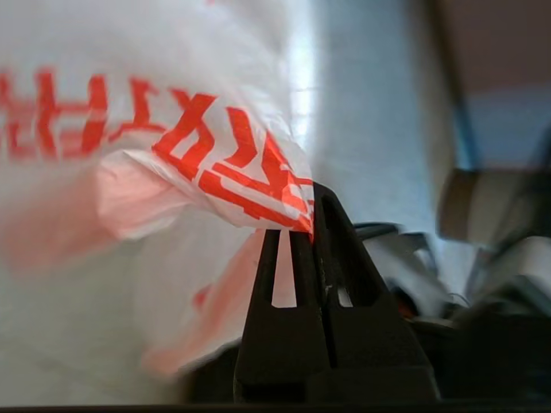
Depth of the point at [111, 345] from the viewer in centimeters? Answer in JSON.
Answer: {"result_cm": 51.3}
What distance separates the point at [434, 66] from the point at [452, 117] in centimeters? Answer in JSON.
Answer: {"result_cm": 18.9}
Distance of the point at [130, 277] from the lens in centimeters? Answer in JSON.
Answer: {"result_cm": 52.7}
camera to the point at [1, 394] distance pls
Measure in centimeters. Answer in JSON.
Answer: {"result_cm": 42.7}
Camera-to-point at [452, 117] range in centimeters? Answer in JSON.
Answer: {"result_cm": 115.8}
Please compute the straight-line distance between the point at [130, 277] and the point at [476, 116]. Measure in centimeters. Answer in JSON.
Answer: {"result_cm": 106.0}
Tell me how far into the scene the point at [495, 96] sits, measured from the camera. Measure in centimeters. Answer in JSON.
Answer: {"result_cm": 104.5}
